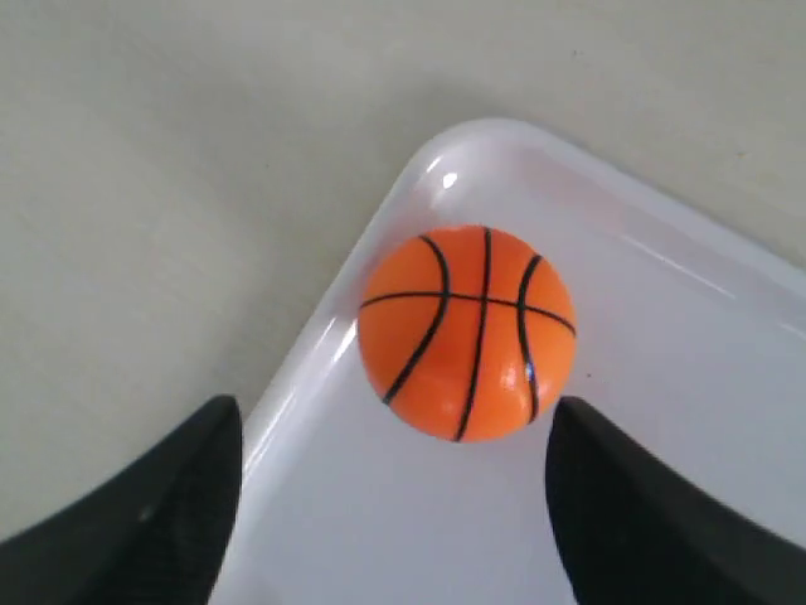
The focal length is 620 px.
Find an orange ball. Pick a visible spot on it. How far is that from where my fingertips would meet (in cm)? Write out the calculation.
Where the fingertips would meet: at (398, 442), depth ≈ 12.0 cm
Orange ball: at (466, 330), depth ≈ 14.6 cm
Forward = object depth − fingertip depth = 14.6 − 12.0 = 2.6 cm
Right of the fingertips ≈ 1.6 cm
Down from the fingertips ≈ -1.9 cm
Total distance = √(forward² + right² + down²) = √(2.6² + 1.6² + (-1.9)²) = 3.6 cm
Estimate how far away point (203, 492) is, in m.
0.09
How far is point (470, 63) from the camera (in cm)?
20.8
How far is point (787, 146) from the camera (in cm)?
18.8
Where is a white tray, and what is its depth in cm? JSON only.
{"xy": [680, 417], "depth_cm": 18.6}
